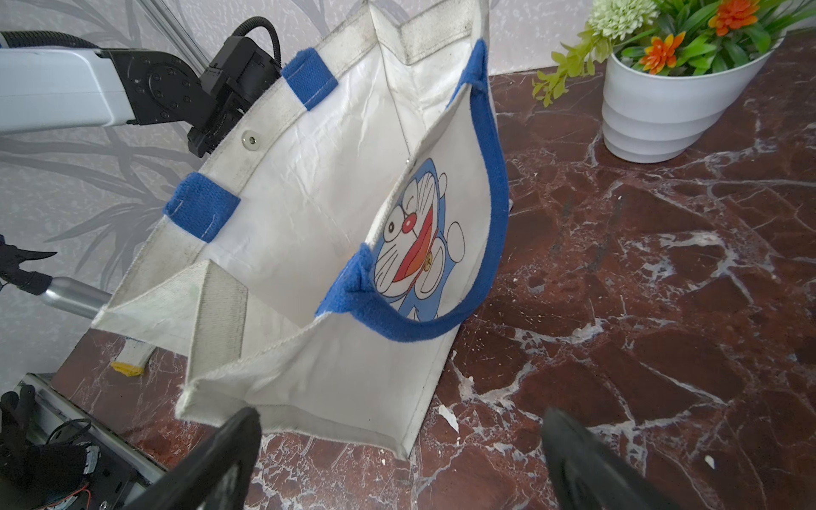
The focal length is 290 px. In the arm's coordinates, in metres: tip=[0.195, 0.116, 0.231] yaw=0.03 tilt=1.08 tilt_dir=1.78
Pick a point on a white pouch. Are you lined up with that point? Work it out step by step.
White pouch: at (352, 181)
Where the gripper would land if it went straight down: (474, 448)
Gap right in the image ≈ -0.092 m
Gap up in the image ≈ 0.239 m
Image right, in the arm's axes = (cos(yaw), sin(yaw)) = (cos(0.03), sin(0.03)) = (1.000, 0.030)
Image up, in the arm's axes = (-sin(yaw), cos(yaw)) = (-0.030, 1.000)
Move = gap right × image right + gap up × image up = -0.092 × (1.000, 0.030) + 0.239 × (-0.030, 1.000) = (-0.099, 0.236) m
Goal = tip + move = (0.195, 0.116) + (-0.099, 0.236) = (0.096, 0.352) m
Distance to move = √((-0.099)² + 0.236²) = 0.256 m
Lined up (within 0.02 m)? 0.256 ≥ 0.02, so no
